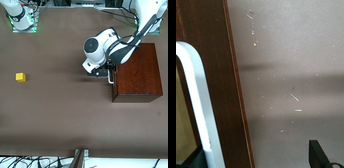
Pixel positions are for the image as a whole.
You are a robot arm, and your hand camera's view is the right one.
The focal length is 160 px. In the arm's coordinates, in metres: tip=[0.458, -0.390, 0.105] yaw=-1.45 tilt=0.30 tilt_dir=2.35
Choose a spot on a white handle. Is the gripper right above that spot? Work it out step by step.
White handle: pixel (198, 103)
Going straight down, the gripper lands at: (281, 104)
Error right in the image ~ -0.034 m
Error up in the image ~ 0.059 m
Image right, in the arm's axes = (cos(yaw), sin(yaw)) = (cos(-1.45), sin(-1.45)) = (0.121, -0.993)
Image up, in the arm's axes = (-sin(yaw), cos(yaw)) = (0.993, 0.121)
Move = error right * image right + error up * image up = -0.034 * (0.121, -0.993) + 0.059 * (0.993, 0.121) = (0.054, 0.041) m
Target = tip + move = (0.458, -0.390) + (0.054, 0.041) = (0.512, -0.349) m
Length of the move = sqrt(0.054**2 + 0.041**2) = 0.068 m
Lined up (within 0.02 m)? 0.068 >= 0.02, so no
